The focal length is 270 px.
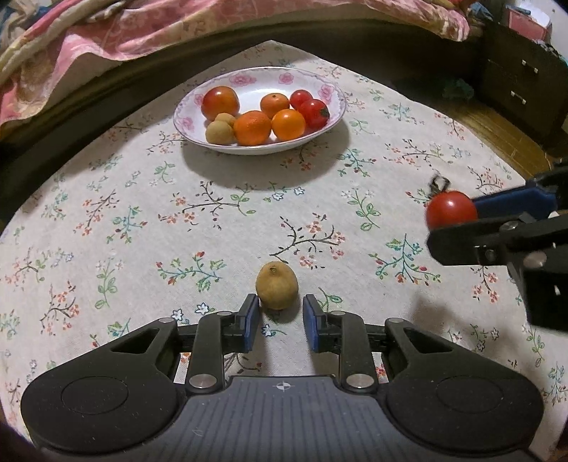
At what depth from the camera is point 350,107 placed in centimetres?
30.5

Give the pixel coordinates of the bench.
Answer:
(141, 221)

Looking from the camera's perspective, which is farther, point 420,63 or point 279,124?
point 420,63

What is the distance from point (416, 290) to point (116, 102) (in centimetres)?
40.1

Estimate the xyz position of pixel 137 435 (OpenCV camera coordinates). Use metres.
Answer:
(-0.030, 0.042, 0.036)

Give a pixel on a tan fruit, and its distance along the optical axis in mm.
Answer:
(277, 290), 150 mm

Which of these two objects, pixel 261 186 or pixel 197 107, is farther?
pixel 197 107

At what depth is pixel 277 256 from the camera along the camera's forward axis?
0.625ft

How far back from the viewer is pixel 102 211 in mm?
217

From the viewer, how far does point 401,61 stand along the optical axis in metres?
0.59

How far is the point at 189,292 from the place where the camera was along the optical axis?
0.17 m

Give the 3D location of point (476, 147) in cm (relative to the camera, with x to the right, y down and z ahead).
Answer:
(24.6, -10.9, 26.4)

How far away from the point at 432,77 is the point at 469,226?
1170 mm

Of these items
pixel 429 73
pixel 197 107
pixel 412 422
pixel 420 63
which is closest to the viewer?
pixel 412 422

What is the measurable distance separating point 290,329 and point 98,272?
0.527ft

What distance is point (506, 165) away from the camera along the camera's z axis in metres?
0.25

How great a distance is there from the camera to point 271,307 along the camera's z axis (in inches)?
6.12

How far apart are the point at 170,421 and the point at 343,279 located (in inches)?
5.96

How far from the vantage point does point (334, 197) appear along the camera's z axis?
0.22m
